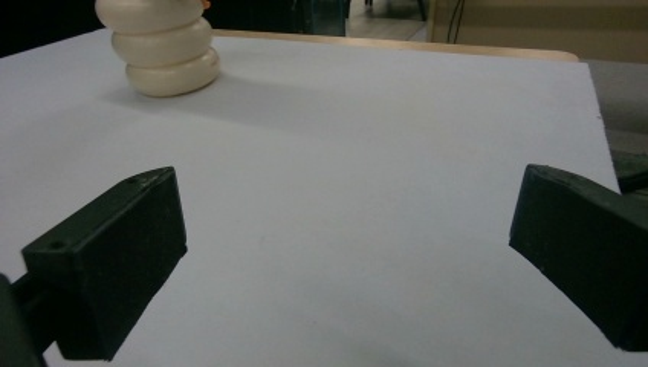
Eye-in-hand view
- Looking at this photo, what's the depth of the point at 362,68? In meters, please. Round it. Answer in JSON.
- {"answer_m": 0.39}
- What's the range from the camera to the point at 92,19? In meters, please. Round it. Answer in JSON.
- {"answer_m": 1.20}
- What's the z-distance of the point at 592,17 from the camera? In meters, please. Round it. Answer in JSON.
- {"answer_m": 1.13}
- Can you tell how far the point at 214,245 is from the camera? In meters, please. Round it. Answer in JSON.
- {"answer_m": 0.19}
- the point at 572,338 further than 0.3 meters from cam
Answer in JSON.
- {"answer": false}
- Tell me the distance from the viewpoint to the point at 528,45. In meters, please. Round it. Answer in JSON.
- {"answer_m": 1.27}
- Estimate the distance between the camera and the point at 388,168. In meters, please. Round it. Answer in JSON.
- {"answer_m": 0.23}
